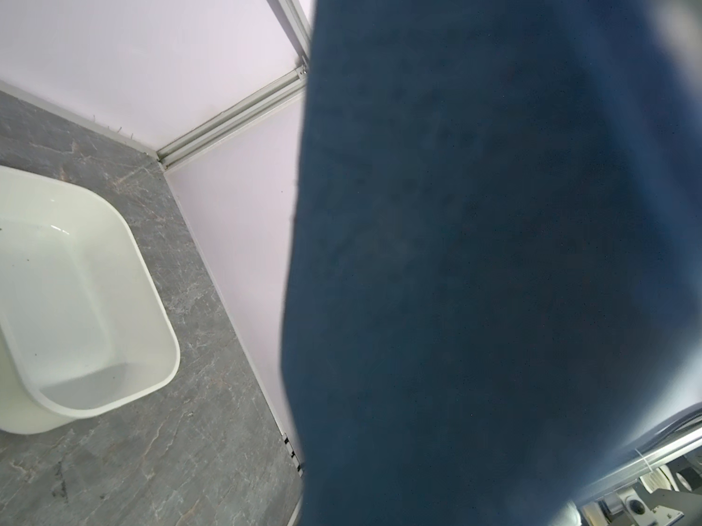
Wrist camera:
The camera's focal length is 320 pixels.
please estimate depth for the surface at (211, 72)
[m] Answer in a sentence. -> Measured from the camera, the surface at (211, 72) is 0.64 meters away.
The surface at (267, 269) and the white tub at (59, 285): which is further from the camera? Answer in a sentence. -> Of the two, the surface at (267, 269) and the white tub at (59, 285), the farther is the surface at (267, 269).
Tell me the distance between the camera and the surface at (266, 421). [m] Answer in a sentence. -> From the viewpoint of this photo, the surface at (266, 421) is 0.64 meters away.
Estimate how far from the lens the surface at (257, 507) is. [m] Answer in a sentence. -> Relative to the camera, the surface at (257, 507) sits at a depth of 0.52 meters.
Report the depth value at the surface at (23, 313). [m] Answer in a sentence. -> Judging by eye, the surface at (23, 313) is 0.37 meters from the camera.
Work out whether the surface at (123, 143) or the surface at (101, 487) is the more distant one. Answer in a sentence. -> Comparing the surface at (101, 487) and the surface at (123, 143), the more distant object is the surface at (123, 143).
